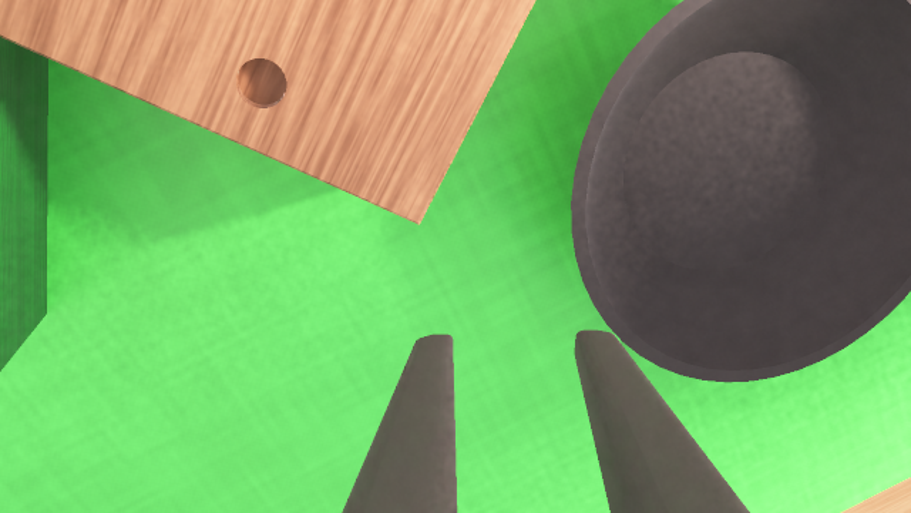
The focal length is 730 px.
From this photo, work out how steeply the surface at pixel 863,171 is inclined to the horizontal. 47°
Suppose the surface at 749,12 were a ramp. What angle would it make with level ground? 50°
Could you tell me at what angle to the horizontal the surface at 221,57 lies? 0°
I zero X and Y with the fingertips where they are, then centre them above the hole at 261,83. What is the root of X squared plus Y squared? 6 centimeters
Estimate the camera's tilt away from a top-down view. 23°
